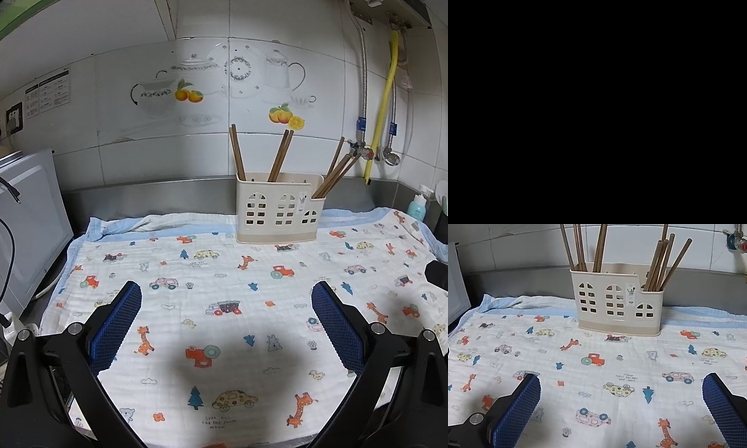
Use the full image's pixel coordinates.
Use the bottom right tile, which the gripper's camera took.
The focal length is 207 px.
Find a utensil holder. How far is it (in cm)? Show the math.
Location: (617, 299)
Endpoints: (574, 296), (662, 301)
Size in the image = √((662 - 574)² + (301 - 296)²) = 88 px
Physical size ≈ 18.9 cm
Distance = focal length × physical size / size in the image = 207 × 18.9 / 88 = 44.5 cm
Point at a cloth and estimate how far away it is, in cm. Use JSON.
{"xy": [620, 392], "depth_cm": 32.4}
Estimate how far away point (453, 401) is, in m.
0.273
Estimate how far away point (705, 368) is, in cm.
36.1
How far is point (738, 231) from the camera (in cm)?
41.4
